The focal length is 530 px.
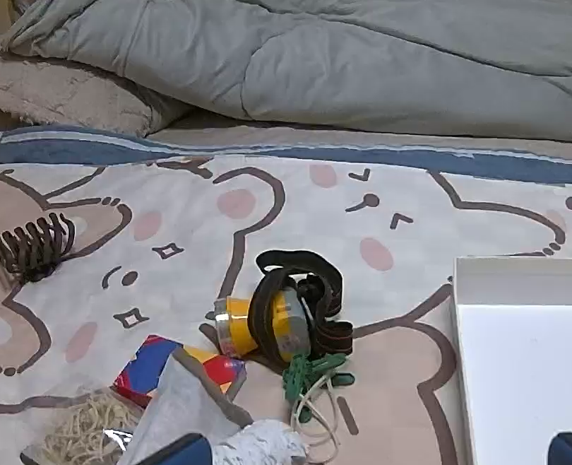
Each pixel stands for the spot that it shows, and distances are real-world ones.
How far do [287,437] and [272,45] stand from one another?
24.83 inches

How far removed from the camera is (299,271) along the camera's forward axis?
16.86 inches

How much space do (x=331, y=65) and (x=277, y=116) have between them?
0.364 ft

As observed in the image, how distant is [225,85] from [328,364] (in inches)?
20.47

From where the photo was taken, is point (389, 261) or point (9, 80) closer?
point (389, 261)

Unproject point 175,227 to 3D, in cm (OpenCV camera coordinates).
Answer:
(-12.4, -0.7, 58.5)

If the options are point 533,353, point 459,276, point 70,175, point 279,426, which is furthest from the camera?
point 70,175

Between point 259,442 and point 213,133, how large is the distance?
58.6cm

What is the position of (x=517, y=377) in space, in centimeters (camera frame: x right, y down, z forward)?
(18.2, 11.3, 37.8)

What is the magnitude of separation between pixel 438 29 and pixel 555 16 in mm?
218

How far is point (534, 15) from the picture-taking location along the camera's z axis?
769 mm

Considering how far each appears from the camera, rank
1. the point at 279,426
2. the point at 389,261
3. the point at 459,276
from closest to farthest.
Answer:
the point at 279,426, the point at 459,276, the point at 389,261

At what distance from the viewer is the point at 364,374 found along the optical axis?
0.400 metres

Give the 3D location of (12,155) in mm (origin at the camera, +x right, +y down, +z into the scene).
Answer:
(-413, -126, 716)

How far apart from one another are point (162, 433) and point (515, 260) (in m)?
0.319

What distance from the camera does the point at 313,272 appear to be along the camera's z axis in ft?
1.405

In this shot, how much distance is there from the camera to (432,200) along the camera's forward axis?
573mm

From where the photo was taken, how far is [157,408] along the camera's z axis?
1.077ft

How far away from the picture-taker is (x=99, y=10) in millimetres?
732

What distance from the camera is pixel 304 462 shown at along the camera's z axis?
322mm

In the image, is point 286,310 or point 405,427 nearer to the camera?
point 405,427

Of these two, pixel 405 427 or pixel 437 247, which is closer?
pixel 405 427

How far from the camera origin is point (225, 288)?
1.627ft
